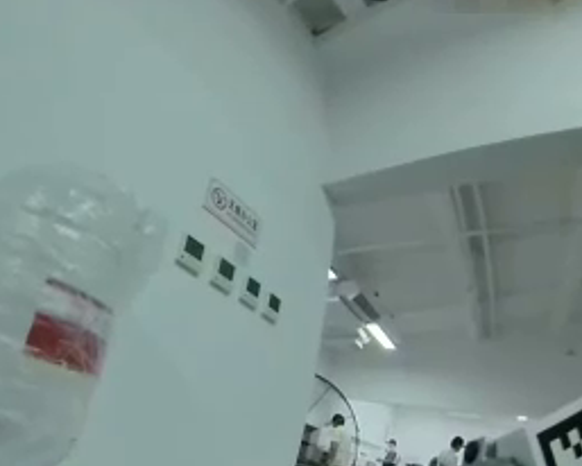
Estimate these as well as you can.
camera-to-spot at column 413, row 399 distance: 649.8 centimeters
the spot at column 168, row 139 z distance from camera: 99.2 centimeters
further back: the spot at column 200, row 243 or the spot at column 252, row 227: The spot at column 252, row 227
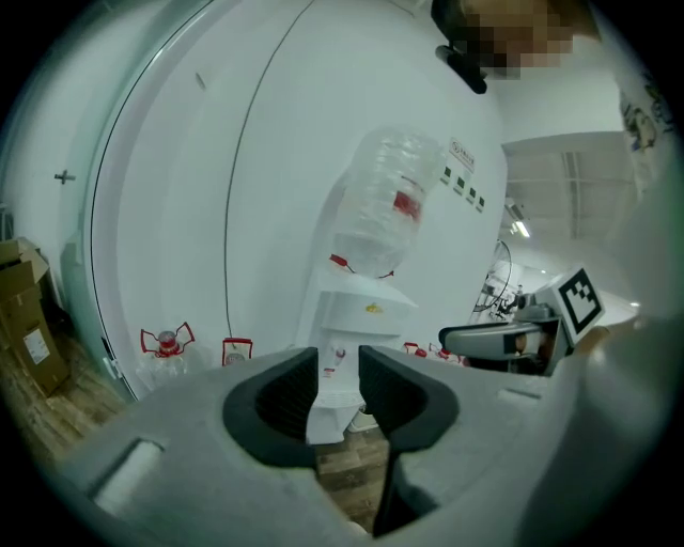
camera-to-spot at column 448, row 285 distance: 91.4 centimeters
the spot at column 449, row 266 z distance from camera: 87.9 centimeters
further back: the spot at column 340, row 308 or the spot at column 295, row 250: The spot at column 295, row 250
